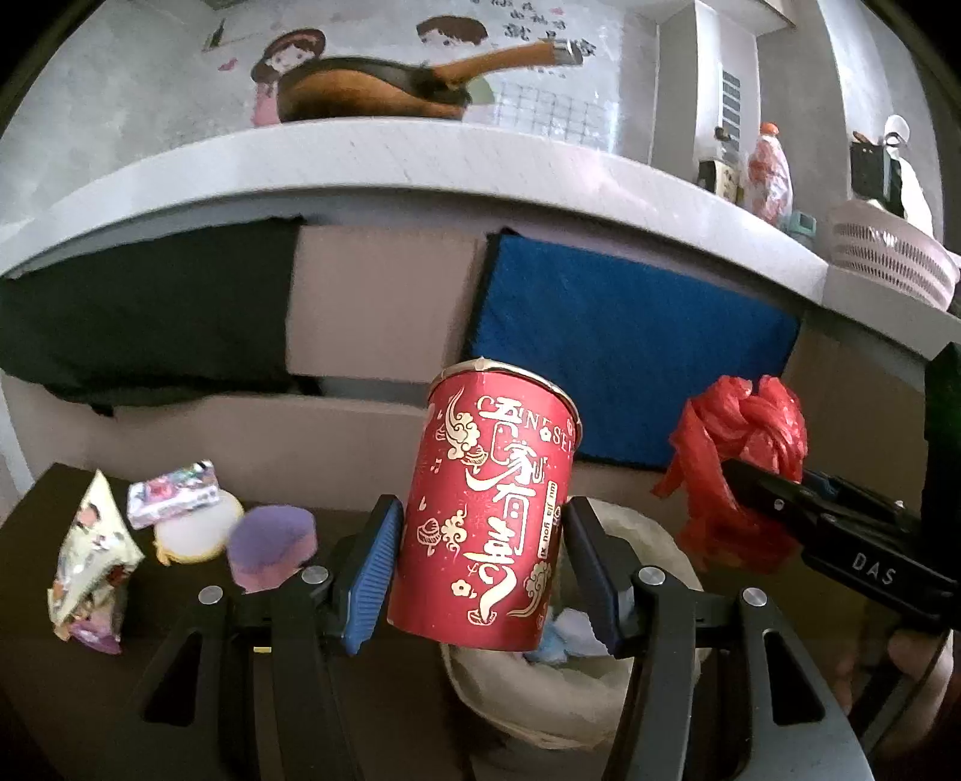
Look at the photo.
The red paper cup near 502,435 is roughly 1.8in across.
